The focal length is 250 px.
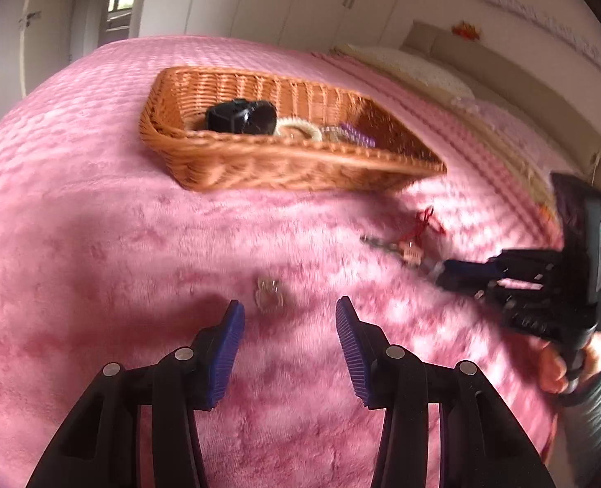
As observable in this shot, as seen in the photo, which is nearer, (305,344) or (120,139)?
(305,344)

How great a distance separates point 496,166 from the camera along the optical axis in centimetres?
61.7

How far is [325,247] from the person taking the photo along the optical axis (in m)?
0.182

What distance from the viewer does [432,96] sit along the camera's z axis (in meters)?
0.831

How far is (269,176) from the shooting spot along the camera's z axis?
184 millimetres

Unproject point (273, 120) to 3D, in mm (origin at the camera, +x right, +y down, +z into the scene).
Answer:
(-23, -110, 206)

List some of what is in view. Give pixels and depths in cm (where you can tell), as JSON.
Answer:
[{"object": "small clear trinket", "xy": [267, 295]}, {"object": "pink blanket", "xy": [86, 258], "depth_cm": 11.1}]

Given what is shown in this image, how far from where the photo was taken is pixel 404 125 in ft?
0.913

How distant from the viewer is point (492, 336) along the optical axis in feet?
0.578

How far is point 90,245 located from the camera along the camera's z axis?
11.8cm

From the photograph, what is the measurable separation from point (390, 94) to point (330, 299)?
96.9cm

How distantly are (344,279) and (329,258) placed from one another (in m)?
0.019

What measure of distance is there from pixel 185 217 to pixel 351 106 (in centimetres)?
29.2

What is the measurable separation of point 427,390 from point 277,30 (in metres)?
2.282

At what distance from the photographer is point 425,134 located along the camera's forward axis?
58.2 cm

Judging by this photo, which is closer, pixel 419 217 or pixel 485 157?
pixel 419 217

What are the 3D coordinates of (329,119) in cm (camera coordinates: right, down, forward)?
(4.2, -17.5, 32.5)
